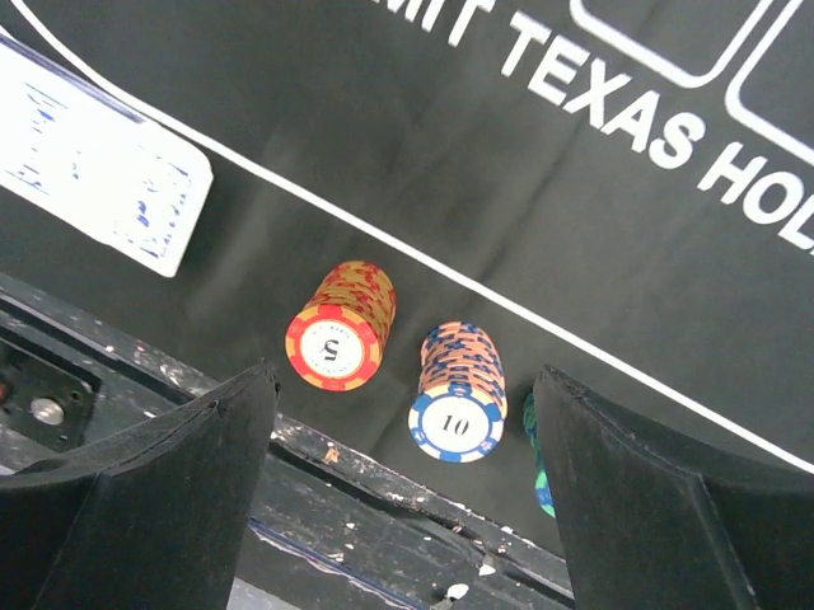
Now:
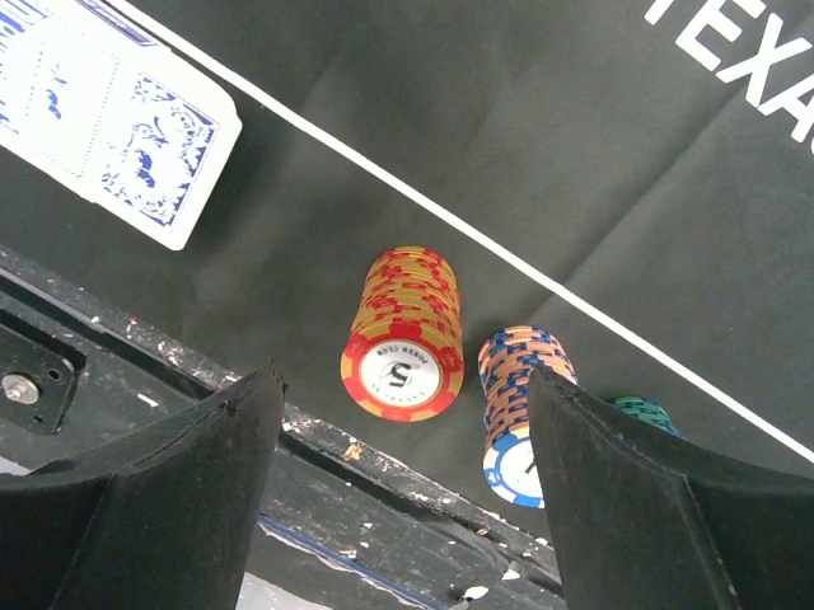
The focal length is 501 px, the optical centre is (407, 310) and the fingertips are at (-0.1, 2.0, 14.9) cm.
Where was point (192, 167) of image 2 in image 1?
[177, 209]
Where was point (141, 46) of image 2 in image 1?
[138, 124]
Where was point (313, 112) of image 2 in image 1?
[269, 162]
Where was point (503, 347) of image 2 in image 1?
[436, 339]
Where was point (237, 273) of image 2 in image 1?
[219, 296]
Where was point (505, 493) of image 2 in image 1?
[431, 451]
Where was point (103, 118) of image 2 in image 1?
[110, 178]
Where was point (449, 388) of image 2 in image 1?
[373, 359]
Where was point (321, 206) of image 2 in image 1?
[281, 236]
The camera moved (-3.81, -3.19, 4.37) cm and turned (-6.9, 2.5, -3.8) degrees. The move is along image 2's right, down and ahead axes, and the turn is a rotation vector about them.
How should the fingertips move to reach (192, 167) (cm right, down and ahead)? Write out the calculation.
In image 1: (177, 209)
Lens distortion: small
With the camera's turn undone = (177, 209) rotated by (6.9, -2.5, 3.8) degrees = (151, 125)
Shift in y = 125 - 167 = -42 px
Pixels from centre = 125 - 310 = -185 px
Depth = (focal length · move down - pixels from centre · move ahead) / shift = (501 · (-3.19) - (-185) · 4.37) / (-42) = (-1598.19 - (-808.45)) / (-42) = -789.74 / (-42) = 18.8 cm
Right of the camera = (x - centre x) · depth / focal length = (192 - 407) · 18.8 / 501 = -8.1 cm
Down from the camera = (y - centre y) · depth / focal length = (167 - 310) · 18.8 / 501 = -5.4 cm
Offset = (right, down, depth) - fingertips = (-8.1, -5.4, 18.8) - (-0.1, 2.0, 14.9) = (-8.0, -7.4, 3.9) cm
Would the fingertips close on that exact spot? no
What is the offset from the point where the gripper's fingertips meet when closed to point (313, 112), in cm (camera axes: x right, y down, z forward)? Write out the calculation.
In image 1: (269, 162)
Lens distortion: small
With the camera's turn undone = (269, 162) rotated by (6.9, -2.5, 3.8) degrees = (251, 81)
Shift in x = 251 - 313 = -62 px
Pixels from centre = 251 - 407 = -156 px
Depth = (focal length · move right - pixels from centre · move ahead) / shift = (501 · (-3.81) - (-156) · 4.37) / (-62) = (-1908.81 - (-681.72)) / (-62) = -1227.09 / (-62) = 19.8 cm
Right of the camera = (x - centre x) · depth / focal length = (313 - 407) · 19.8 / 501 = -3.7 cm
Down from the camera = (y - centre y) · depth / focal length = (112 - 310) · 19.8 / 501 = -7.8 cm
Offset = (right, down, depth) - fingertips = (-3.7, -7.8, 19.8) - (-0.1, 2.0, 14.9) = (-3.6, -9.8, 4.9) cm
Would the fingertips close on that exact spot? no
